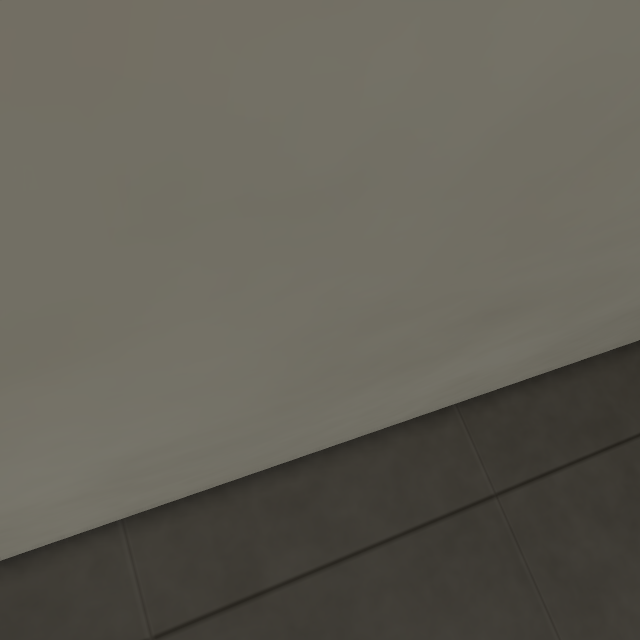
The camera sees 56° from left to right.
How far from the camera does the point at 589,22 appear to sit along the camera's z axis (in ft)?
0.66

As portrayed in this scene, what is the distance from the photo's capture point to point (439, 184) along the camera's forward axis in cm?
27.3

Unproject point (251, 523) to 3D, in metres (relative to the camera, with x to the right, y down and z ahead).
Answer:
(-0.125, 0.371, 1.090)

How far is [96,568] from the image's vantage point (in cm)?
100.6

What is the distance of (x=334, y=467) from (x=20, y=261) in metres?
1.01

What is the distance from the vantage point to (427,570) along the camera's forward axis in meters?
1.13

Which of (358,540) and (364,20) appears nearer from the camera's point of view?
(364,20)

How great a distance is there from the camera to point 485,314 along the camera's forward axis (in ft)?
1.85

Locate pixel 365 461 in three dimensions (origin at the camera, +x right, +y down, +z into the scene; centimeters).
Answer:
(9.0, 28.1, 118.4)

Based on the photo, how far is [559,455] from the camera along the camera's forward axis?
4.227 ft

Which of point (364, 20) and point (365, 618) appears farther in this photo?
point (365, 618)

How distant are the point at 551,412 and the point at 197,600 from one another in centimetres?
83.1

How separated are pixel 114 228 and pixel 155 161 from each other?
0.124ft

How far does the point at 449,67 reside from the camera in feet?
0.64

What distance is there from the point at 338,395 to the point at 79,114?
21.67 inches

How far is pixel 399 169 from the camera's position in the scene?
0.25 metres

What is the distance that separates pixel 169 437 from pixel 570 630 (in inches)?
38.64

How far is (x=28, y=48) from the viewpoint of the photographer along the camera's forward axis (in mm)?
135

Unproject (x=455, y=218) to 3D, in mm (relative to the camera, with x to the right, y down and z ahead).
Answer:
(72, -54, 318)

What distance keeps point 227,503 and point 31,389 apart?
0.82 m

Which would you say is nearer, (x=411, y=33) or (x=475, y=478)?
(x=411, y=33)

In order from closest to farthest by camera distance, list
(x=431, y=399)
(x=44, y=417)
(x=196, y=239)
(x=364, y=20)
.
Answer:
(x=364, y=20)
(x=196, y=239)
(x=44, y=417)
(x=431, y=399)

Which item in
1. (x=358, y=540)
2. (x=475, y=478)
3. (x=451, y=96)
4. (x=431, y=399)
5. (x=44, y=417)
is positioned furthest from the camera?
(x=475, y=478)
